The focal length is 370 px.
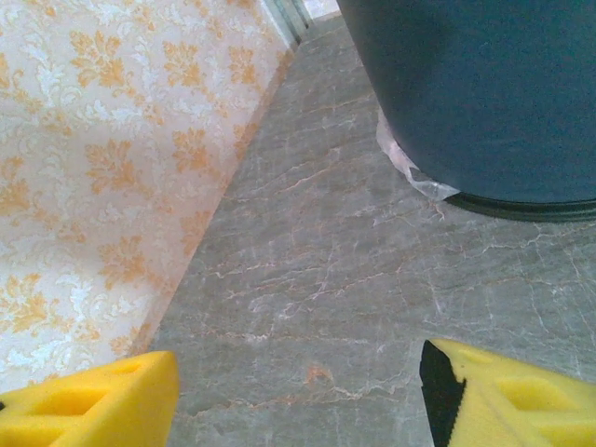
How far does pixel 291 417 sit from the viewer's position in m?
0.23

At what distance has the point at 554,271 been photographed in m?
0.20

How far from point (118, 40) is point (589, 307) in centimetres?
41.0

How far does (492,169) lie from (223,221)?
248 millimetres

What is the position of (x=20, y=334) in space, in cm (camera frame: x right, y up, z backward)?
(-22.2, -9.0, -29.6)

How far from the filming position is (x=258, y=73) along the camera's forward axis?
488 millimetres

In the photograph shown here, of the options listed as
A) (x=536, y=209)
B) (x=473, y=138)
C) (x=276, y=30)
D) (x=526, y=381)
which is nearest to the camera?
(x=526, y=381)

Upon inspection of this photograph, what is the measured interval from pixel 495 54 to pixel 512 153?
0.06 metres

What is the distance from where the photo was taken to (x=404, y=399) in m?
0.20

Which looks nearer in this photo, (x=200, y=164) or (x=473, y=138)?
(x=473, y=138)

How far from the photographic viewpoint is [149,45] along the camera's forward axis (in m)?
0.36

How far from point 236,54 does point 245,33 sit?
0.04m

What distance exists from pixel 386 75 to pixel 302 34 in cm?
37.6

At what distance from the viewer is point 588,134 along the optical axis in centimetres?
16.2

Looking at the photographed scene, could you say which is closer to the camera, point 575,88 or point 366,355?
point 575,88

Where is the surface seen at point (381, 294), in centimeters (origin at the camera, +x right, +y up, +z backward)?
(5.8, -4.7, -24.3)

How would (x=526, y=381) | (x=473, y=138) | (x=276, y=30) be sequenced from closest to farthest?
(x=526, y=381)
(x=473, y=138)
(x=276, y=30)

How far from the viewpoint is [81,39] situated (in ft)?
1.03

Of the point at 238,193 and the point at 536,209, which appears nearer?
the point at 536,209

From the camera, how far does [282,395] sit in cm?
24.0

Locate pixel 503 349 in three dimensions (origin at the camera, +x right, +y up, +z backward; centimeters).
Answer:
(11.1, -6.6, -19.2)

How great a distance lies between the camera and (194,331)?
0.31 meters

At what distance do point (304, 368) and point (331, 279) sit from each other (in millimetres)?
64
